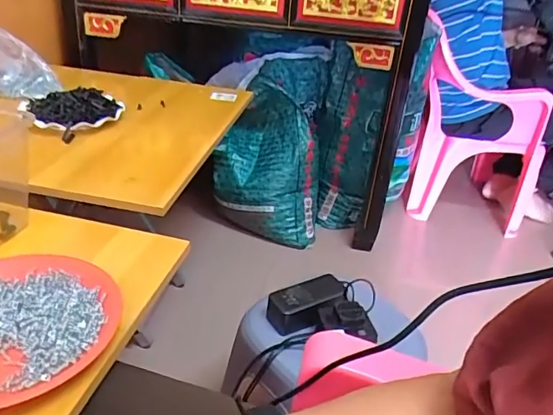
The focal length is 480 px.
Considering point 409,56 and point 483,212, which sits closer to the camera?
point 409,56

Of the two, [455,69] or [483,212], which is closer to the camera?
[455,69]

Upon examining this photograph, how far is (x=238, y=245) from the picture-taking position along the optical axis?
1.469 meters

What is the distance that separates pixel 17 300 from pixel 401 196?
1.334 m

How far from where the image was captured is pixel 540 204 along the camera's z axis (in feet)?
5.675

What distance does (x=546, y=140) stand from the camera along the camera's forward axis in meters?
1.528

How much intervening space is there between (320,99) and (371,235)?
1.516ft

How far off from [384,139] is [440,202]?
0.435m

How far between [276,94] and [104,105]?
675 mm

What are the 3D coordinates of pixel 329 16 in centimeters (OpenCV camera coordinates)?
(13.2, -48.3, 120.5)

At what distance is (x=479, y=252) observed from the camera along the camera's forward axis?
166.7cm

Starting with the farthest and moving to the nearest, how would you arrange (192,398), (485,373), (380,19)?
(380,19), (192,398), (485,373)

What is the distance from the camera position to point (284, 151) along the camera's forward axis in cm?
147.7

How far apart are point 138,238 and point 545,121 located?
1.348 metres

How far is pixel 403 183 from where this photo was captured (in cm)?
159.6

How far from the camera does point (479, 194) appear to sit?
1790mm

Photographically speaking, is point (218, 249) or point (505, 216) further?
point (505, 216)

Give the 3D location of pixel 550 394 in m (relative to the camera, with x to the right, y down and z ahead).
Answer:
(0.131, 0.090, 0.233)

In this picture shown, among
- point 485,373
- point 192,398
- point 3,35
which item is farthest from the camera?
point 3,35

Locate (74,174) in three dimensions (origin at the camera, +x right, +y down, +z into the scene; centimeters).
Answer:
(-49.1, -8.1, 114.9)

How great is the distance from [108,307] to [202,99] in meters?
0.721

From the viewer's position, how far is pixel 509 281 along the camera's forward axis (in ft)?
0.960

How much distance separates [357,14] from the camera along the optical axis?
46.98 inches
